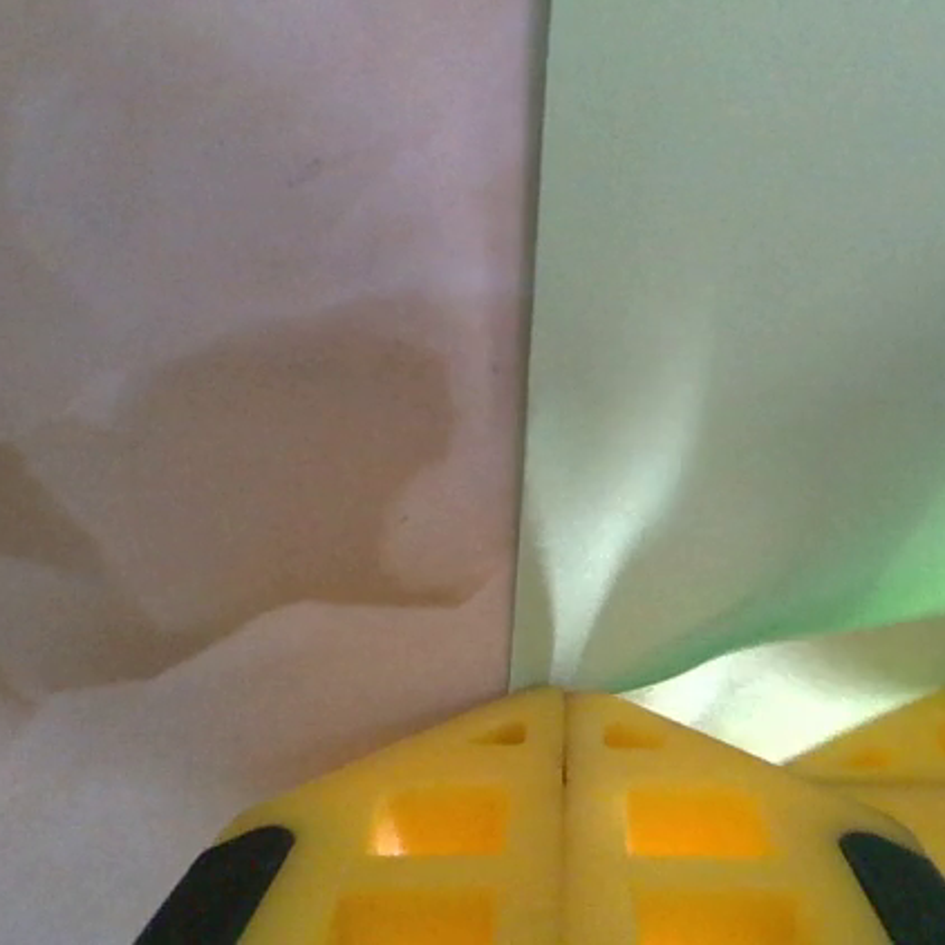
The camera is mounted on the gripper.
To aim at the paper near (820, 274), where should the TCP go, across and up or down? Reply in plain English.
To center the paper near (820, 274) on the tool axis, the gripper moves 0.027 m to the right and 0.044 m up.
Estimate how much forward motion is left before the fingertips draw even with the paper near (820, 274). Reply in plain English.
The approach depth from the fingertips to the paper near (820, 274) is about 0.021 m.
